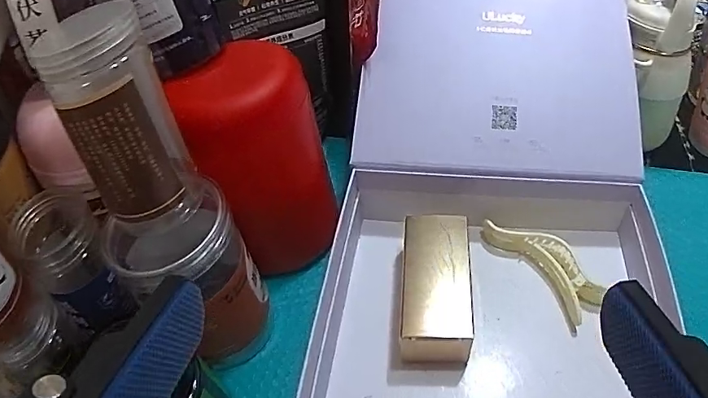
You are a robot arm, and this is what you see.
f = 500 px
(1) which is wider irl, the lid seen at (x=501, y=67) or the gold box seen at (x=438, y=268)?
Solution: The lid
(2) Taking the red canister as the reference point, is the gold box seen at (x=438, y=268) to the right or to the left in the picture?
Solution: Right
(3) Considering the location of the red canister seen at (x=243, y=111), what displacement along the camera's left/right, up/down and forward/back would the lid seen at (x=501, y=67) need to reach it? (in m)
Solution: 0.170 m left / 0.040 m down / 0.102 m back
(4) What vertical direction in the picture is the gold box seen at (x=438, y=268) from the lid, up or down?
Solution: Down
